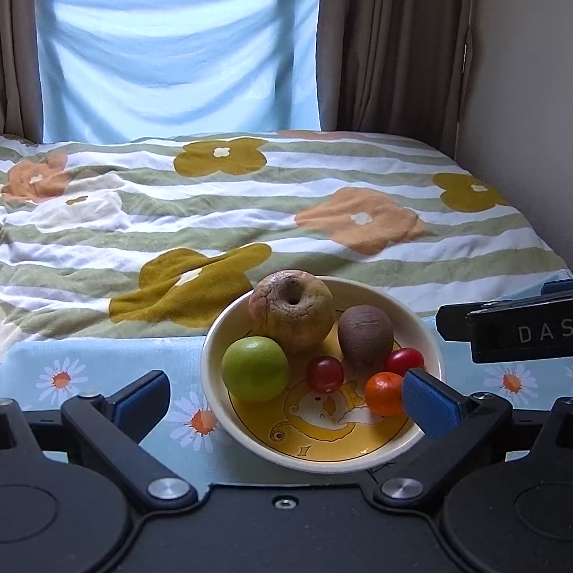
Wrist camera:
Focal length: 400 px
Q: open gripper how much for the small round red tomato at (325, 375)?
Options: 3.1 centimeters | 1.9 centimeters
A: 3.1 centimeters
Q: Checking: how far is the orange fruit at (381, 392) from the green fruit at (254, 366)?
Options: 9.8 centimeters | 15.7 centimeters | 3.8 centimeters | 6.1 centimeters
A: 9.8 centimeters
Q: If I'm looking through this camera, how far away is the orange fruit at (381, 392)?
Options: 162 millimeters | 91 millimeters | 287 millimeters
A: 287 millimeters
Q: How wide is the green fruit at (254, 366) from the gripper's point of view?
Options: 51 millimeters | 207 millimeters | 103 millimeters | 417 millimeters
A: 51 millimeters
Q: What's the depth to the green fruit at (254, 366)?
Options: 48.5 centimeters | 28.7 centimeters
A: 28.7 centimeters
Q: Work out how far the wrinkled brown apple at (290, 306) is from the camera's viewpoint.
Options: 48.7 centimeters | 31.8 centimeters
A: 31.8 centimeters
